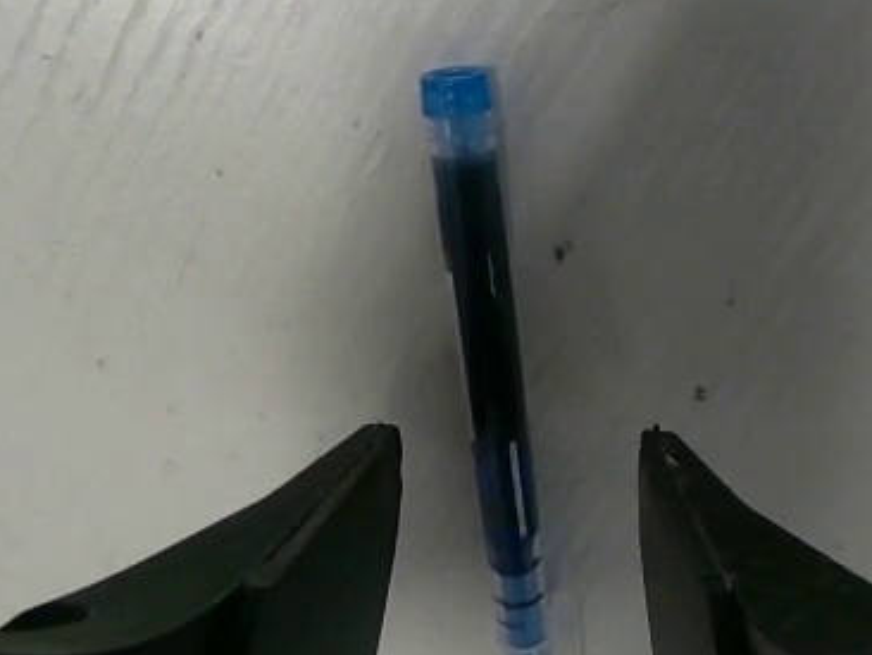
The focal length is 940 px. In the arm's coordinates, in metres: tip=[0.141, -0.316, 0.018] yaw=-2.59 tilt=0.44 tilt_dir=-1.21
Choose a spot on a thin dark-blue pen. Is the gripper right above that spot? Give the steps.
Thin dark-blue pen: at (491, 384)
Spot straight below the gripper: (514, 437)
Error right in the image ~ -0.003 m
Error up in the image ~ 0.010 m
Image right, in the arm's axes = (cos(yaw), sin(yaw)) = (cos(-2.59), sin(-2.59)) = (-0.852, -0.524)
Image up, in the arm's axes = (-sin(yaw), cos(yaw)) = (0.524, -0.852)
Move = error right * image right + error up * image up = -0.003 * (-0.852, -0.524) + 0.010 * (0.524, -0.852) = (0.008, -0.007) m
New position = tip + move = (0.141, -0.316) + (0.008, -0.007) = (0.149, -0.323) m
Distance to move = sqrt(0.008**2 + (-0.007)**2) = 0.011 m
Lined up (within 0.02 m)? 0.011 < 0.02, so yes
